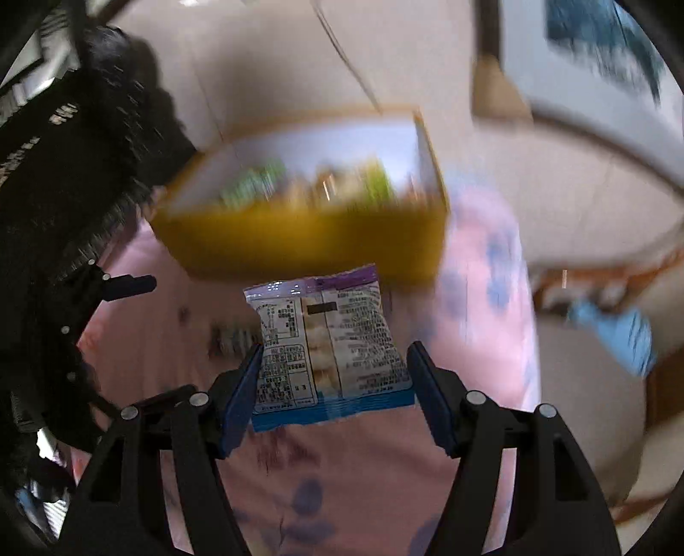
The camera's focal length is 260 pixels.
Point to the pink floral cloth-covered table. If it isn't there, say 'None'.
x=482, y=273
Can you tell how far the spot at x=275, y=503 is from the camera?
Seen from the camera, the spot at x=275, y=503 lies at a depth of 16.8 centimeters.
How far from the camera would you say the spot at x=405, y=246 is?
The spot at x=405, y=246 sits 22.2 centimeters from the camera.
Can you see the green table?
No.
